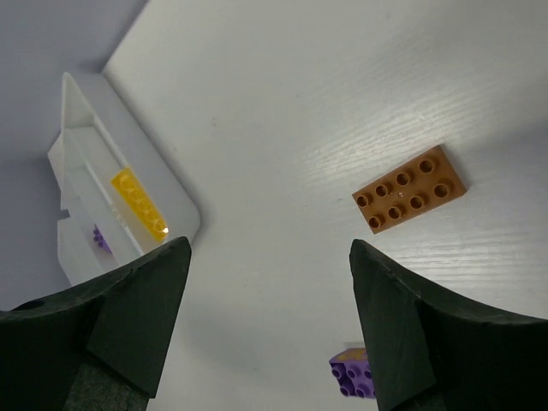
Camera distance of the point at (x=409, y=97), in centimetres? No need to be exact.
19 cm

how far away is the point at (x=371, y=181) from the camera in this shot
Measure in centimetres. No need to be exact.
22 cm

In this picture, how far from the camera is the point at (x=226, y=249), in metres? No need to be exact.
0.36 m

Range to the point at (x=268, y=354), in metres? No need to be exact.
0.36 m

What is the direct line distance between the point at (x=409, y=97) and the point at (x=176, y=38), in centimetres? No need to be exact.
23 cm

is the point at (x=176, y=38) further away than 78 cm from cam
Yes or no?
no

